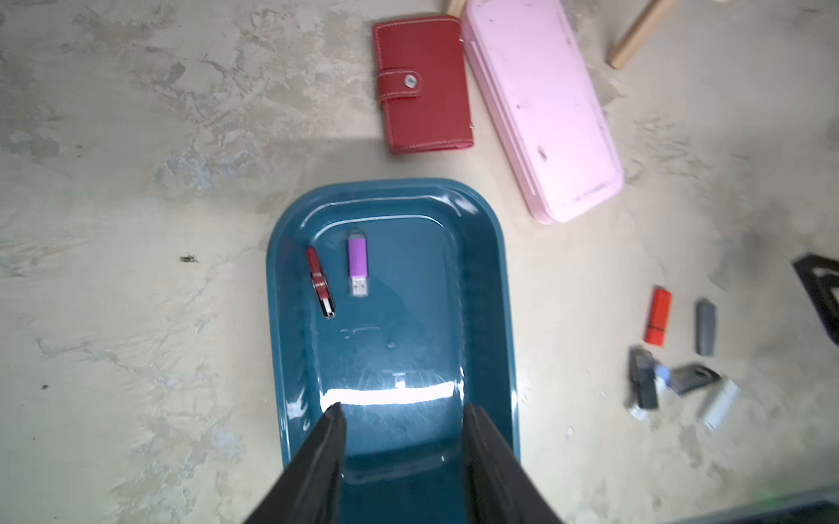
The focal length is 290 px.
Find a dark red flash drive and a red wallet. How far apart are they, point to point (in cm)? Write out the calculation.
Dark red flash drive: at (319, 280), depth ~ 23.3 cm
Red wallet: at (424, 82), depth ~ 24.3 cm
Difference across the image ~ 17.4 cm
Depth difference = 24.3 - 23.3 = 1.0 cm
Total distance = sqrt(difference across the image**2 + depth difference**2) = sqrt(17.4**2 + 1.0**2) = 17.4 cm
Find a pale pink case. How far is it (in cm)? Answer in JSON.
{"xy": [540, 104], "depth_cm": 24.5}
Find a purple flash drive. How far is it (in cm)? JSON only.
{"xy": [357, 256], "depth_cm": 24.5}
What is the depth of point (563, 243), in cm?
28.6
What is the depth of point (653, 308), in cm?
30.4
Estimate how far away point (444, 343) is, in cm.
26.6
